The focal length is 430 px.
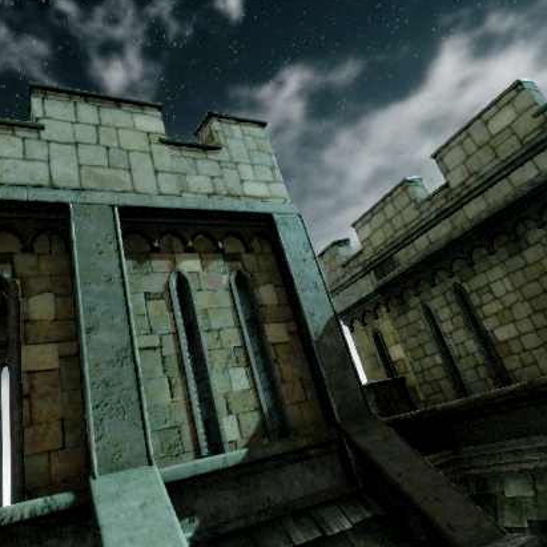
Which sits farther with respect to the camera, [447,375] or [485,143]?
[447,375]

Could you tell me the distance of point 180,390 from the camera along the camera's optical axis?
5.22 metres

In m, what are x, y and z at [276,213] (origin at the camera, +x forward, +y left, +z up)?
(7.16, -0.01, 1.00)

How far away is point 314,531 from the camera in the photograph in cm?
486

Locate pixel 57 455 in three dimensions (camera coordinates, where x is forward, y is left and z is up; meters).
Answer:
(4.25, 2.27, -1.91)

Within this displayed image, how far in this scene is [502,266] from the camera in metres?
9.47

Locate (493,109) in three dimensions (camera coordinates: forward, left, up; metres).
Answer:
(9.30, -4.45, 3.37)

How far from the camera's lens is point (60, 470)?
4.21 meters

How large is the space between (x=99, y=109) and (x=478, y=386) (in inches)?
374

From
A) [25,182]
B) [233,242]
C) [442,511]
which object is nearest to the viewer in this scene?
[442,511]

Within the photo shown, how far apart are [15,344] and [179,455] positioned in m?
2.25

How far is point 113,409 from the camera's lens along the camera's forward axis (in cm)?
450

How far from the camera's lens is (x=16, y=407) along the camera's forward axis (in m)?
4.21

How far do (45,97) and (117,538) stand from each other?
5847mm

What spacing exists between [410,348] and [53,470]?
9260 millimetres

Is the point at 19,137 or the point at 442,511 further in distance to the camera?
the point at 19,137

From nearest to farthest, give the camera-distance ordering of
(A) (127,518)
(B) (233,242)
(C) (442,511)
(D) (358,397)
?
1. (A) (127,518)
2. (C) (442,511)
3. (D) (358,397)
4. (B) (233,242)

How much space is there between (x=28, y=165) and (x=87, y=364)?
9.30ft

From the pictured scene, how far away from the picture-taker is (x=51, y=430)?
4.32m

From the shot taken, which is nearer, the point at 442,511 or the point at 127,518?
the point at 127,518

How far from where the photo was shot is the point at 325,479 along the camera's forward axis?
5619mm

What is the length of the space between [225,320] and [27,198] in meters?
3.06

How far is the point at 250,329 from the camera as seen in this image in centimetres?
634
